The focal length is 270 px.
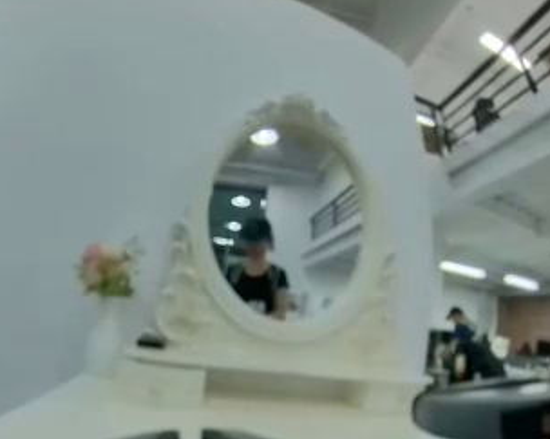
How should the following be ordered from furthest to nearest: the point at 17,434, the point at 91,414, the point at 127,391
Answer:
the point at 127,391, the point at 91,414, the point at 17,434

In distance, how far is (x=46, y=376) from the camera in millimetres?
486

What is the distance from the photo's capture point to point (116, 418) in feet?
0.970

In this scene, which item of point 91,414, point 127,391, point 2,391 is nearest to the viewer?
point 91,414

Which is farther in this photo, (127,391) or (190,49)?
(190,49)

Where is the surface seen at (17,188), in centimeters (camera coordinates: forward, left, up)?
(62.8, 77.5, 15.4)

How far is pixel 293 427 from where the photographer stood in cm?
40.4

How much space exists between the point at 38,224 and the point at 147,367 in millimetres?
578

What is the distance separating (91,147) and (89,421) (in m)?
0.766

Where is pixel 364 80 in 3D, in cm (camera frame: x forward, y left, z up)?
(101.2, -33.1, 49.9)

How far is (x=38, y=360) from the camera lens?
0.495m

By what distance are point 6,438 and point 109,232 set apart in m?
0.579

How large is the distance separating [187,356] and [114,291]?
9.08 inches

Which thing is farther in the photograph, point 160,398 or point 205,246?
point 205,246

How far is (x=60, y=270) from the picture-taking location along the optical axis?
1.944 ft

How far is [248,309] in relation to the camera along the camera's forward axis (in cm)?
63.9

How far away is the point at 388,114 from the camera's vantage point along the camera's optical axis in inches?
38.83

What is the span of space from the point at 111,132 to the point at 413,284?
1017mm

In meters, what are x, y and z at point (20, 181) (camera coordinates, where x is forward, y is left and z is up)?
(0.638, 0.766, 0.177)

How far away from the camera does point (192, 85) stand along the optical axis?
0.858 metres

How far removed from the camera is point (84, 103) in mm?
766

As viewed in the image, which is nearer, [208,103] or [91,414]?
[91,414]

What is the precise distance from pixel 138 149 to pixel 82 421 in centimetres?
72.7
